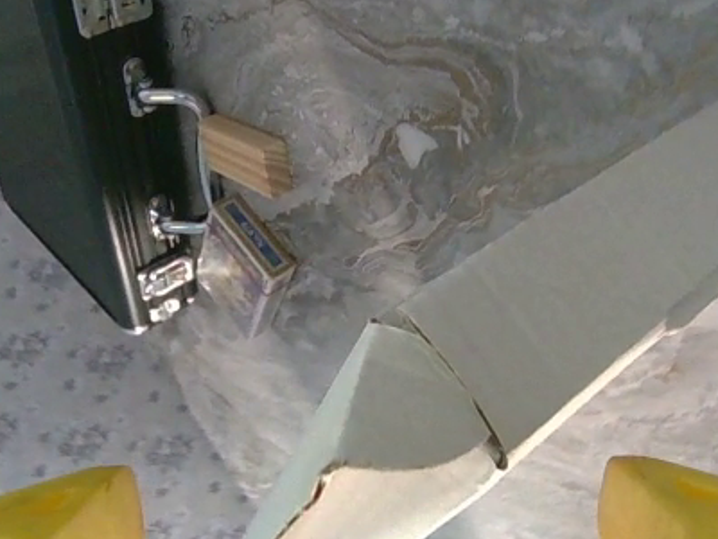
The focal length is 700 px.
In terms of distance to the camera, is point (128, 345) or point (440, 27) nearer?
point (440, 27)

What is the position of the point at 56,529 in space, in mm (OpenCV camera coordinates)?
(-32, 27, 75)

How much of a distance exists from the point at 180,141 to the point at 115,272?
0.100m

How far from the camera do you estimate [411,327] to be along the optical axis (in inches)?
4.40

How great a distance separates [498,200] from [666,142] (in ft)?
0.380

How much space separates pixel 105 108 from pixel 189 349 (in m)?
0.301

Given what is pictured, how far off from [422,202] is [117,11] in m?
0.185

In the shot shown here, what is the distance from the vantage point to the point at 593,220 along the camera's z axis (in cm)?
13.1

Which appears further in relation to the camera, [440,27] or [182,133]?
[182,133]

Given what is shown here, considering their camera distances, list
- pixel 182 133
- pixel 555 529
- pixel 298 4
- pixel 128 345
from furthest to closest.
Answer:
pixel 128 345
pixel 182 133
pixel 555 529
pixel 298 4

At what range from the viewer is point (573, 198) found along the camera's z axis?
13.4cm

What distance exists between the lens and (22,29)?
1.167 ft

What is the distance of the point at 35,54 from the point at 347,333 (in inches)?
8.78

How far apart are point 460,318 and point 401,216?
0.660 ft

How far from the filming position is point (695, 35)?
0.181 meters

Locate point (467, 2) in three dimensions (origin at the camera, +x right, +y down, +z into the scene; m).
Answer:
(0.036, -0.089, 0.228)

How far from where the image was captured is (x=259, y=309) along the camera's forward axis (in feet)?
1.404

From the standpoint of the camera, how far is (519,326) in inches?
4.52

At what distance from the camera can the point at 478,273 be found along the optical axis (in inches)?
4.69

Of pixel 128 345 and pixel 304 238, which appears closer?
pixel 304 238

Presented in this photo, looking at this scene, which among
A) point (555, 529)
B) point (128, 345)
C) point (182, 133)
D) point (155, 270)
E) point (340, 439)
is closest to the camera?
point (340, 439)

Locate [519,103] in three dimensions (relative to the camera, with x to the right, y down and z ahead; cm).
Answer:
(5.4, -5.6, 23.3)

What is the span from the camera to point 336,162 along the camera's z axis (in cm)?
32.8
